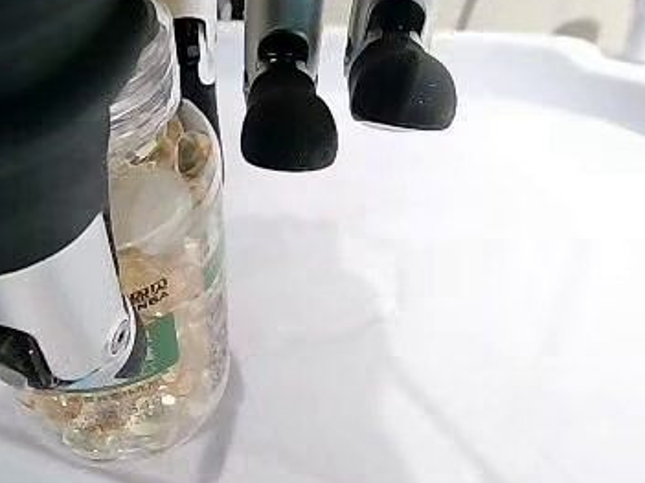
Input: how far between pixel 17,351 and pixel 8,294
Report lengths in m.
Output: 0.013 m.
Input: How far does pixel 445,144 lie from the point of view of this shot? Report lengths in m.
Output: 0.376 m.
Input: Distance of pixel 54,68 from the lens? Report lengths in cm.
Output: 4.9 cm.
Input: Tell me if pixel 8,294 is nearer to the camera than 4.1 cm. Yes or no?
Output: No.
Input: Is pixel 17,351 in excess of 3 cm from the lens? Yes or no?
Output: Yes.
